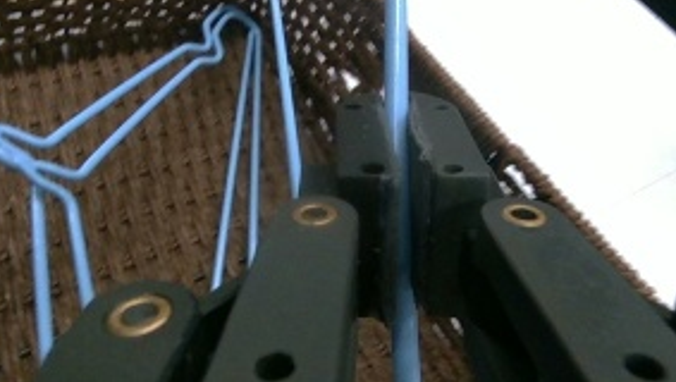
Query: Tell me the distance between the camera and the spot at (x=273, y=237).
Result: about 0.074 m
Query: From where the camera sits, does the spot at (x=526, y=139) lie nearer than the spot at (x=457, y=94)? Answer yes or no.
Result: no
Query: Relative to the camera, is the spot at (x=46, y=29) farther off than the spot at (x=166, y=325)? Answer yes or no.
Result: yes
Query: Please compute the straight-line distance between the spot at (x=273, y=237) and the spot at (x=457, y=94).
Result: about 0.193 m
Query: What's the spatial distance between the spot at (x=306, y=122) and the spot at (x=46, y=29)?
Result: about 0.170 m
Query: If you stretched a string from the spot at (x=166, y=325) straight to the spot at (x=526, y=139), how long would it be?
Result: about 0.402 m
